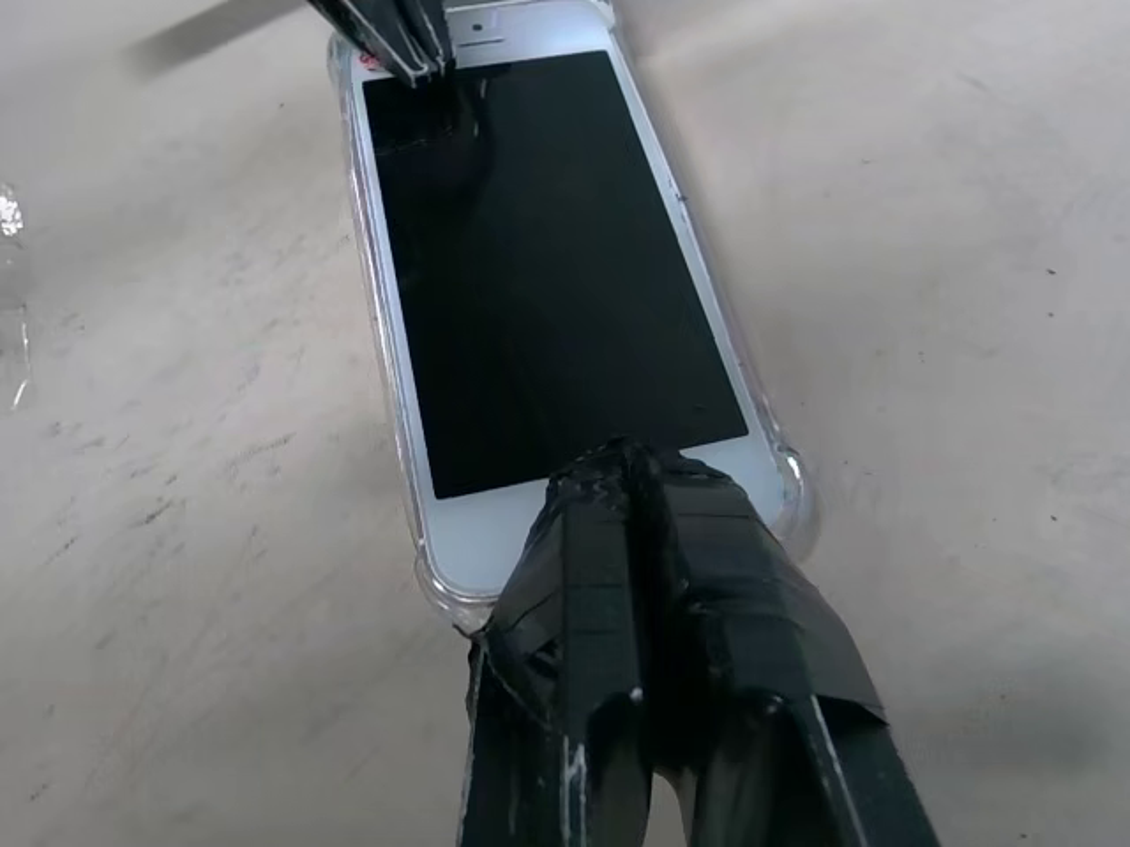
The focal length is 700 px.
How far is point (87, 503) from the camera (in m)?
0.12
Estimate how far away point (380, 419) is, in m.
0.12
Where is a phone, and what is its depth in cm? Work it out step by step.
Location: (567, 307)
Endpoints: (376, 336), (705, 263)
Span in pixels = √((705 - 376)² + (336 - 263)²) = 337 px
Physical span ≈ 5.9 cm
Depth = focal length × physical span / span in pixels = 700 × 5.9 / 337 = 12.3 cm
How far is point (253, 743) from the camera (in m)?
0.10
